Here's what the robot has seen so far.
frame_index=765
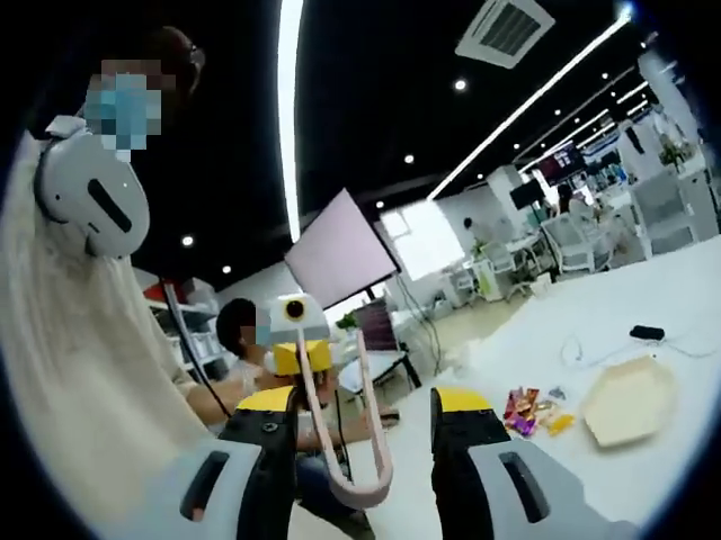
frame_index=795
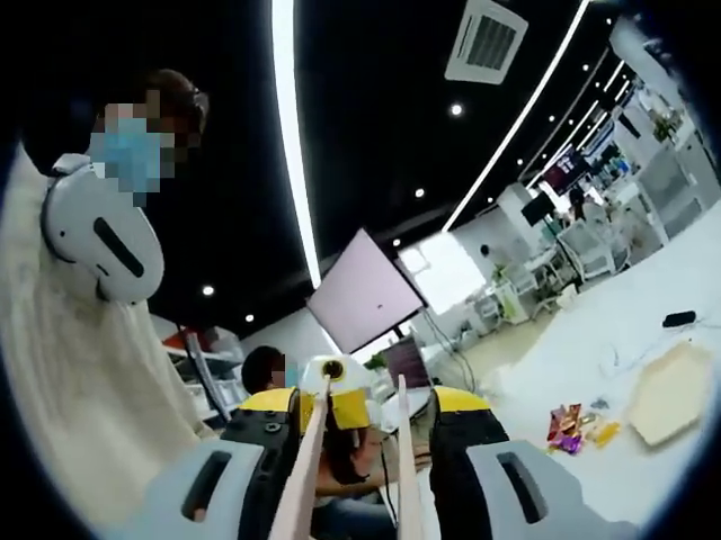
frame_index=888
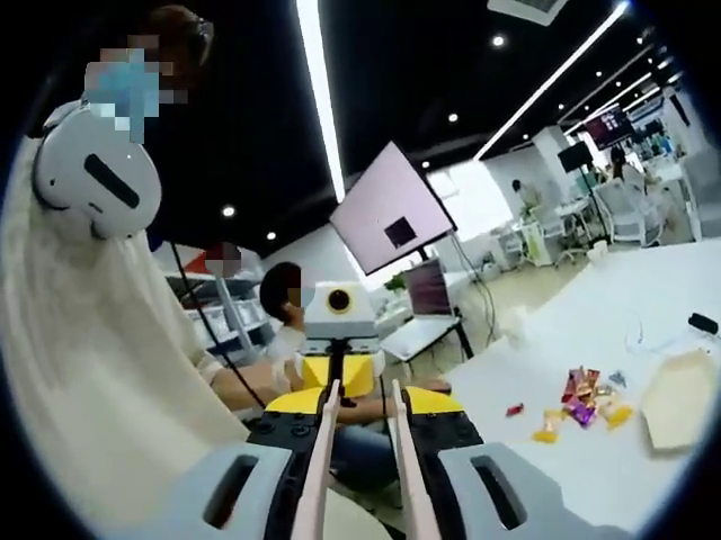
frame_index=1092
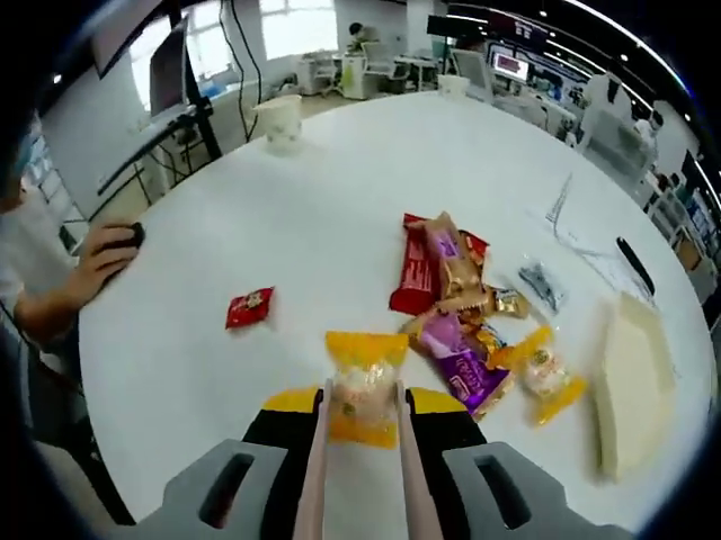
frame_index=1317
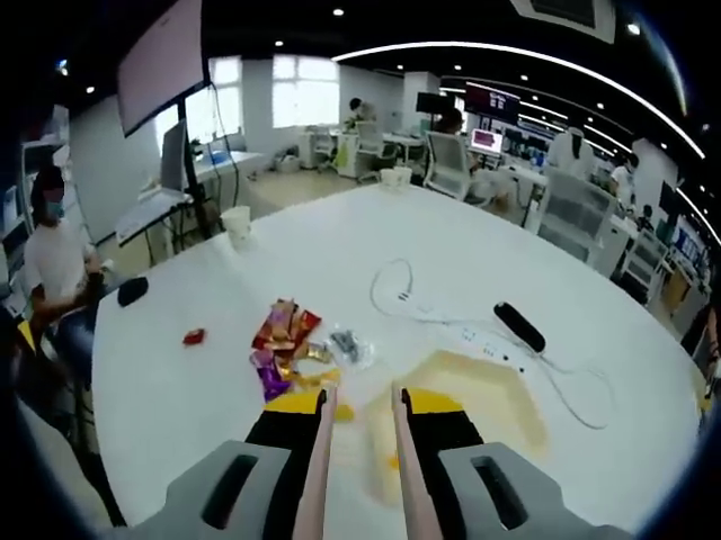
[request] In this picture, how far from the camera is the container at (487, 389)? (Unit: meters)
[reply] 0.26
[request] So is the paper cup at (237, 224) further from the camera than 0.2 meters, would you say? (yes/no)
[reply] yes
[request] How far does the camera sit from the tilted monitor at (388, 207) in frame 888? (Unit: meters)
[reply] 0.85
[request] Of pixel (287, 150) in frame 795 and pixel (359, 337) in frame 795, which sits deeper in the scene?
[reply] pixel (287, 150) in frame 795
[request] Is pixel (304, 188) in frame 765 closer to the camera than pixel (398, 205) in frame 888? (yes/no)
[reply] no
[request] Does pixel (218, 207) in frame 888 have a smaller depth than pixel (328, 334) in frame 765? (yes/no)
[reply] no
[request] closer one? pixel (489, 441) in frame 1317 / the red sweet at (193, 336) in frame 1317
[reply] pixel (489, 441) in frame 1317
